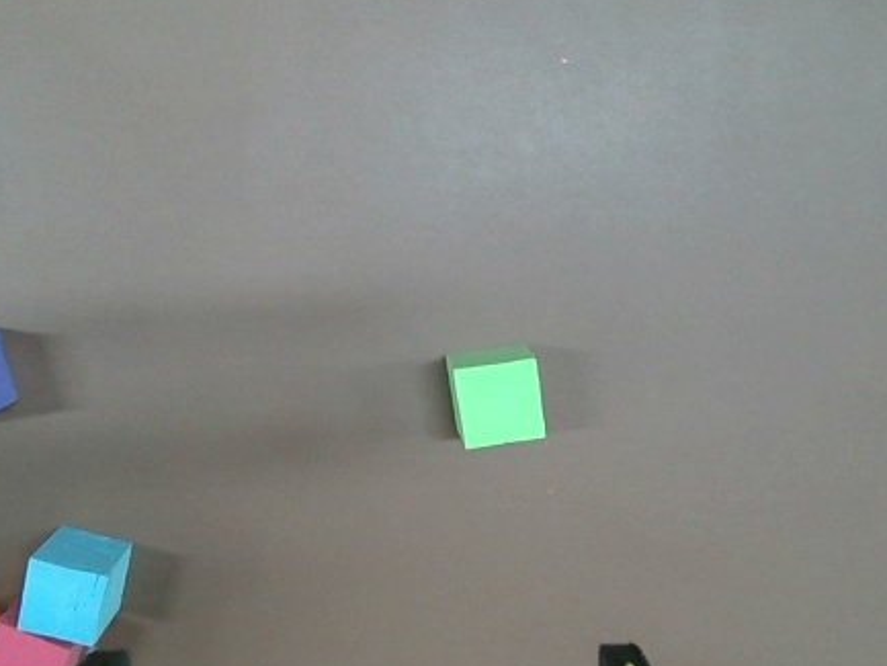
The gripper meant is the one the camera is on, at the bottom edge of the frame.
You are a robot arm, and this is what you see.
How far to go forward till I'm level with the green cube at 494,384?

0.395 meters.

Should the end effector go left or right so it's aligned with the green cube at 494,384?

Hmm, right.

